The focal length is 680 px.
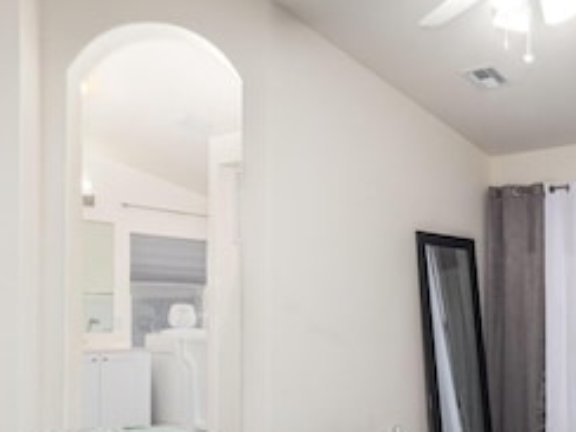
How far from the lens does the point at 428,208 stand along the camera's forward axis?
184 inches

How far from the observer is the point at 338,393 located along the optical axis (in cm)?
390

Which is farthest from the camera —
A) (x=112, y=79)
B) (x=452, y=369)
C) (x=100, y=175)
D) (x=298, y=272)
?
(x=100, y=175)

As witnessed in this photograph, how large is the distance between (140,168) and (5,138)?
409cm

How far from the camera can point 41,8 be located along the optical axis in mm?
3566

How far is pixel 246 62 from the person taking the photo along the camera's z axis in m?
3.81

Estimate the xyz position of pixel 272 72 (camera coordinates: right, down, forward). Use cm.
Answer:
(-4, -73, 383)

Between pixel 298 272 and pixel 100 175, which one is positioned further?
pixel 100 175

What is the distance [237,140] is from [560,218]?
2.49 metres

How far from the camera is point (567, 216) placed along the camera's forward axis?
15.1 feet

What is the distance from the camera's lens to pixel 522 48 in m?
3.68

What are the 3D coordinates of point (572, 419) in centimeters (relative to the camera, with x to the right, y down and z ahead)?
(197, 141, 433)

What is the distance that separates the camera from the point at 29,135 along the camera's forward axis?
10.9 ft

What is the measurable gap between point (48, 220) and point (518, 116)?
288 cm

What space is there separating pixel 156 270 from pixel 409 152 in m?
3.54

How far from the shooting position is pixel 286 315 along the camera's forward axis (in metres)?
3.71

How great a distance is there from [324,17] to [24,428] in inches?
98.0

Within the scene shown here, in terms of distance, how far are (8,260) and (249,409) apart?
4.25 feet

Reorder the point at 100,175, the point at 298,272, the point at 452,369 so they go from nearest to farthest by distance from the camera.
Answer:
the point at 298,272 < the point at 452,369 < the point at 100,175

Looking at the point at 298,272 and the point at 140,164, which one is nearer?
the point at 298,272

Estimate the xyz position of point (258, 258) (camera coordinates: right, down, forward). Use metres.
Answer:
(-0.12, 0.24, 3.69)

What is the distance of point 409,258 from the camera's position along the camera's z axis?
449 cm

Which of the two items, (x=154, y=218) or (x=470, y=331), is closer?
(x=470, y=331)
